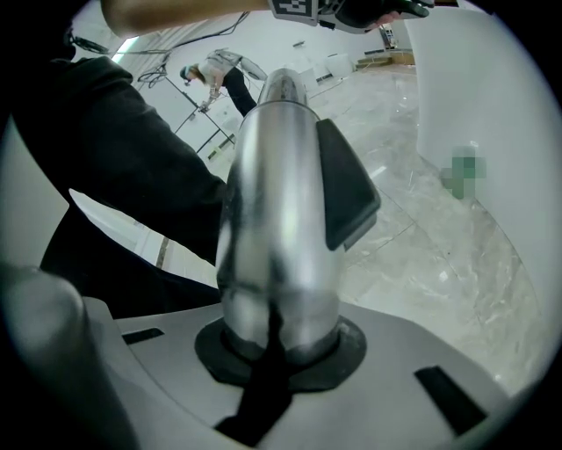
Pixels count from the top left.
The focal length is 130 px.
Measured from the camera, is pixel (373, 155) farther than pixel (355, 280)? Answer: yes
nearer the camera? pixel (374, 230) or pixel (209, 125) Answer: Pixel (374, 230) sits closer.
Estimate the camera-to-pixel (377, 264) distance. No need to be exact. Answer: 37 centimetres.
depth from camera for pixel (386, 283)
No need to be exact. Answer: 33 centimetres.
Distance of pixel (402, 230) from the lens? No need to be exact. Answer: 36 centimetres or so.
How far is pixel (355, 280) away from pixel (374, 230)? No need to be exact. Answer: Estimated: 19 centimetres.
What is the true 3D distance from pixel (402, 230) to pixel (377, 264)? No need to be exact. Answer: Looks like 15 centimetres.
